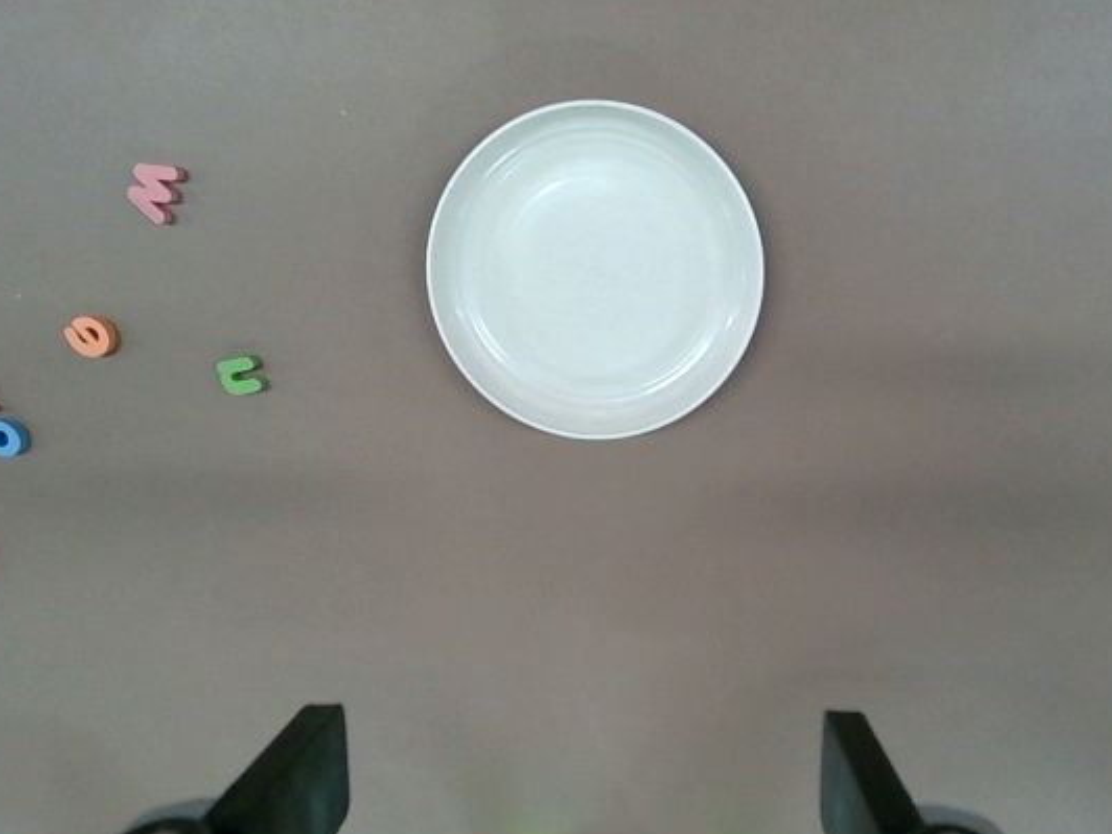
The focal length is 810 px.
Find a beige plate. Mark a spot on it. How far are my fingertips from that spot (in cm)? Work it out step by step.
Where the fingertips would meet: at (591, 728), depth ≈ 16.4 cm
Beige plate: at (596, 268), depth ≈ 49.5 cm
Ahead = object depth - fingertip depth = 49.5 - 16.4 = 33.1 cm
Right of the fingertips ≈ -1.9 cm
Down from the fingertips ≈ -16.1 cm
Distance = √(ahead² + right² + down²) = √(33.1² + (-1.9)² + (-16.1)²) = 36.9 cm
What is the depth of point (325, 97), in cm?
46.6
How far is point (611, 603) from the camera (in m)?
0.576
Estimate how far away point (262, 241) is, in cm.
49.3
